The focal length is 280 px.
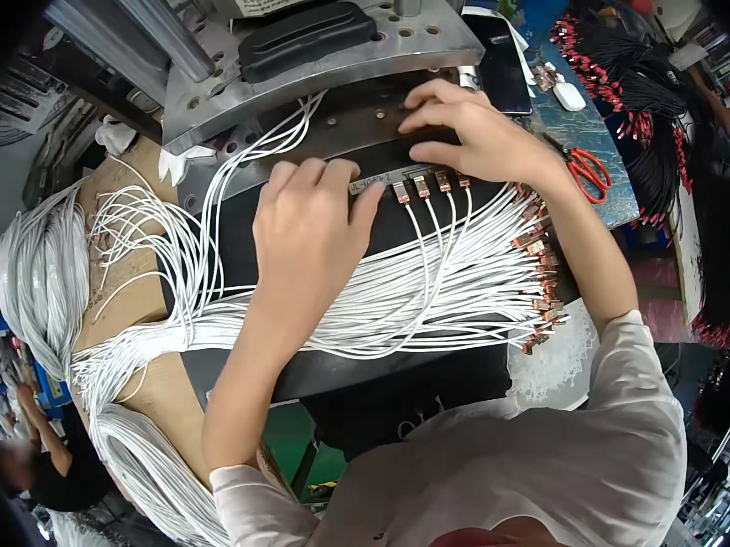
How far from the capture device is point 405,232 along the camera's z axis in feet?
0.974

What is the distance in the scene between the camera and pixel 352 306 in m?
0.285

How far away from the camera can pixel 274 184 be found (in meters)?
0.196

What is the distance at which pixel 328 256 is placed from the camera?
19.2 cm

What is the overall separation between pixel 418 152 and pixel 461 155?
47 millimetres

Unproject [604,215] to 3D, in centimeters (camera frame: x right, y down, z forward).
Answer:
(34.6, -9.0, 29.0)

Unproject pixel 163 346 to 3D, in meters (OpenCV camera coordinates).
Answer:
(-0.256, 0.088, 0.279)

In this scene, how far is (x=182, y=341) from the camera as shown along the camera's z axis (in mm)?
269

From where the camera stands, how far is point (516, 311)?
0.288 m

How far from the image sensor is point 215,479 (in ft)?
0.694

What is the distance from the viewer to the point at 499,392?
0.459 meters

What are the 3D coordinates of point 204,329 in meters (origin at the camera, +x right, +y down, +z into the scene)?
(-0.182, 0.061, 0.276)

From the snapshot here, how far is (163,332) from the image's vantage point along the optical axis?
27.9 cm
